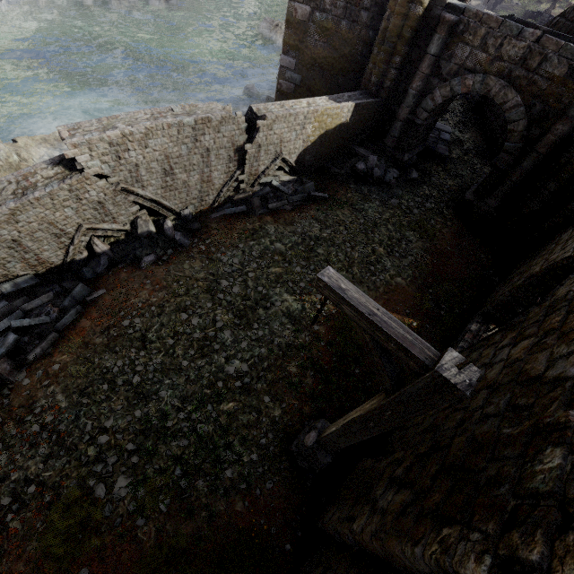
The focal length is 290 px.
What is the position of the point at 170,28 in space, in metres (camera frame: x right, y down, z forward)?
(-9.69, -21.60, 23.95)

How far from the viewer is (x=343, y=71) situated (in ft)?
38.3

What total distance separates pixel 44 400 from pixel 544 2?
207 ft

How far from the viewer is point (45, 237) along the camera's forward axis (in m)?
7.07

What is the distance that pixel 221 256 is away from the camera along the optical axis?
27.8 feet

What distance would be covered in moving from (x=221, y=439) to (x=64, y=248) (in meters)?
6.37

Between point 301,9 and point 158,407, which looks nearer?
point 158,407

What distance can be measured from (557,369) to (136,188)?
9032mm

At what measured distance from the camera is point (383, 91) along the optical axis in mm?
10562

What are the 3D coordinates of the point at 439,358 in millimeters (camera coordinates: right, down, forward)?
(1249, 582, 2344)

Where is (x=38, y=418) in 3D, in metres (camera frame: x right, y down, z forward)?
(-4.94, 2.61, 5.70)

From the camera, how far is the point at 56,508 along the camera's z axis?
495 centimetres

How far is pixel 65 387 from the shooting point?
20.1 ft

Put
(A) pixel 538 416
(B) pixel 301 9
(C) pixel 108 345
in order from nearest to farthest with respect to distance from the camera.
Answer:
(A) pixel 538 416
(C) pixel 108 345
(B) pixel 301 9

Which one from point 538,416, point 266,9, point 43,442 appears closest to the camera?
point 538,416

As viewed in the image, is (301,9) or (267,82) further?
(267,82)

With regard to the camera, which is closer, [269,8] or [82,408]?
[82,408]

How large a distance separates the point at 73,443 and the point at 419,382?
21.4ft

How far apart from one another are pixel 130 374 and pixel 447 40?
514 inches

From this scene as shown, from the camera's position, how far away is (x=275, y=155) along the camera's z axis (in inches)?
374

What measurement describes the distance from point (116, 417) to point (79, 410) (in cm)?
76

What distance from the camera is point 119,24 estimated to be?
22797mm

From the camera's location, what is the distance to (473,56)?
28.6 ft
